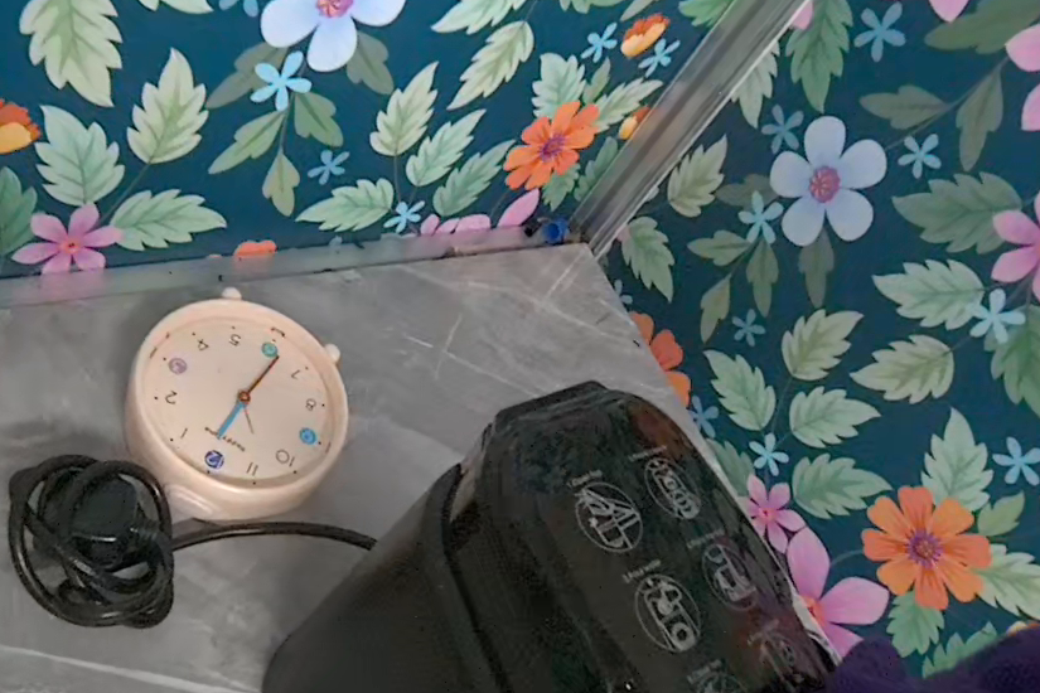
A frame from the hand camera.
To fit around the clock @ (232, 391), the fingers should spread 122 mm.
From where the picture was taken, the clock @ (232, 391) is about 489 mm away.
